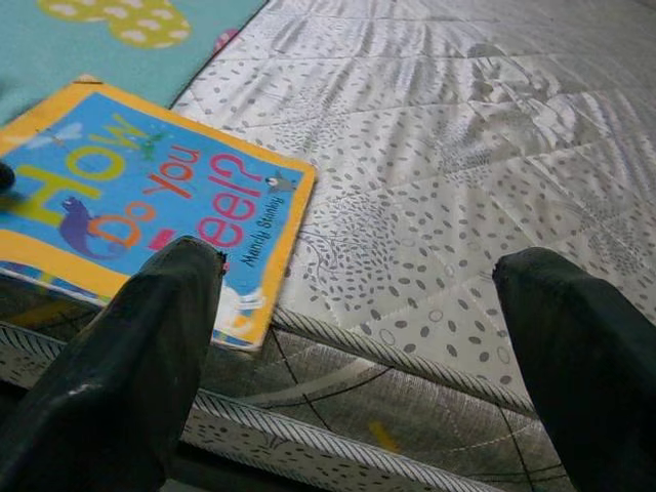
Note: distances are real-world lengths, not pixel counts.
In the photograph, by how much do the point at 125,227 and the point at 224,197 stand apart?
6.4cm

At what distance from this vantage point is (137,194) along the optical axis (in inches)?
9.81

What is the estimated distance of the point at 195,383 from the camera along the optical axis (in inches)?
3.33

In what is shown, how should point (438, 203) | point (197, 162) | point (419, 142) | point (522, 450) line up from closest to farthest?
point (522, 450), point (197, 162), point (438, 203), point (419, 142)

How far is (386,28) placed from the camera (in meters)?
0.54

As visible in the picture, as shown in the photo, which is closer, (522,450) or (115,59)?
(522,450)

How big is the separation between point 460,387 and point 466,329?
4.1cm

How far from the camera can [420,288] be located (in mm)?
281

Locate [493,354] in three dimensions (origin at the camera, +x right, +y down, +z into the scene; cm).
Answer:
(10.3, 7.1, 26.4)

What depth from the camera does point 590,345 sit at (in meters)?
0.07

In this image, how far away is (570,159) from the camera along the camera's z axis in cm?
45.5

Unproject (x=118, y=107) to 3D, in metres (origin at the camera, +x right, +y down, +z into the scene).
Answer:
(-0.149, -0.095, 0.294)

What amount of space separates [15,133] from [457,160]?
33.8cm

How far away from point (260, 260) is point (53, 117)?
0.544 ft

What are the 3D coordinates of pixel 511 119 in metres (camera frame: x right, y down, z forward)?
(0.207, -0.139, 0.477)

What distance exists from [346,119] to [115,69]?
0.637 ft

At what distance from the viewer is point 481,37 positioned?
2.033 feet

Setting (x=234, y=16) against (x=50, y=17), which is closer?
(x=50, y=17)

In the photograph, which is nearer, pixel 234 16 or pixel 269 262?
pixel 269 262

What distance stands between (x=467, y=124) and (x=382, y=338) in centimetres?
28.4

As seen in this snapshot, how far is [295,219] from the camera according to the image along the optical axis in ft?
0.93

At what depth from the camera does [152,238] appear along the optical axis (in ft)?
0.76

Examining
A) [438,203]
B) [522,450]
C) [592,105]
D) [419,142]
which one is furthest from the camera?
[592,105]
